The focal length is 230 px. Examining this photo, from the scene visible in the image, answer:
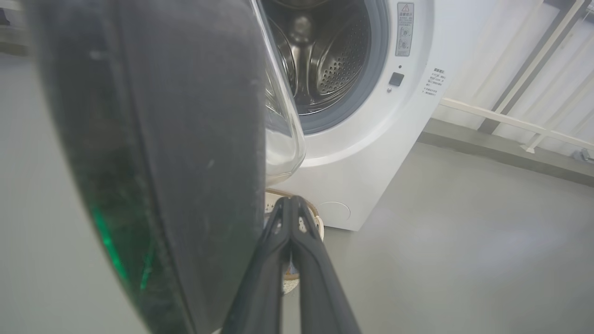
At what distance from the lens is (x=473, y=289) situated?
2.008 feet

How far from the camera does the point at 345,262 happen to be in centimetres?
60.2

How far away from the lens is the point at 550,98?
1151 mm

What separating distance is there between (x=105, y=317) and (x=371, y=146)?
615mm

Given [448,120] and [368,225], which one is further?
[448,120]

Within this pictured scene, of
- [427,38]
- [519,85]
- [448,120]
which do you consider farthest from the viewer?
[448,120]

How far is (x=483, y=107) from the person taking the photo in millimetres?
1256

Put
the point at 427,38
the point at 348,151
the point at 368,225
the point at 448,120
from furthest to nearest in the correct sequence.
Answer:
the point at 448,120
the point at 368,225
the point at 348,151
the point at 427,38

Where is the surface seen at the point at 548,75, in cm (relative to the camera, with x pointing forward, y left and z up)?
(109.7, -128.3, 45.1)

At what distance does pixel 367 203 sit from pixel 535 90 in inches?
51.54

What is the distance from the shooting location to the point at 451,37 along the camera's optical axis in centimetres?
35.4

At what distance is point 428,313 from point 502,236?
51.7 cm

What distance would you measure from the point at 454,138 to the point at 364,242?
1.032 m

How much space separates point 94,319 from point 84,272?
0.348 feet

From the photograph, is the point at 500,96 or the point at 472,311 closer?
the point at 472,311

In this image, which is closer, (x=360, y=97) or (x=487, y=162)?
(x=360, y=97)

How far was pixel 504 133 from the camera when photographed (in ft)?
4.635

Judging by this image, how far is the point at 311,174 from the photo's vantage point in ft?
1.785

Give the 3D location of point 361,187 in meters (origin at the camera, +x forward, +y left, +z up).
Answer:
(0.560, -0.158, -0.058)

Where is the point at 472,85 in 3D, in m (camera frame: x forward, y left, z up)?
(1.192, -0.932, 0.417)

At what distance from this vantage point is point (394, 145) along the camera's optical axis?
480mm

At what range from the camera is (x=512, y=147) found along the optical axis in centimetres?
133.6

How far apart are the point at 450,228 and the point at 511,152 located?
927 millimetres
